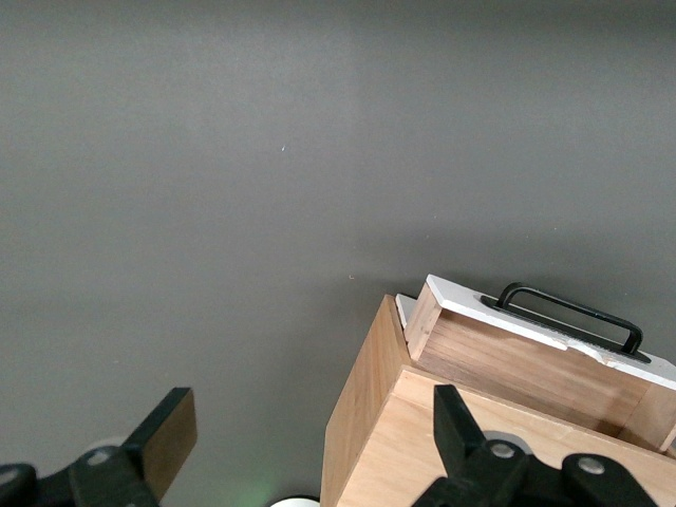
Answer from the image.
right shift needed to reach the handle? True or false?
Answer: true
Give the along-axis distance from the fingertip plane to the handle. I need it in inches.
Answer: 11.2 inches
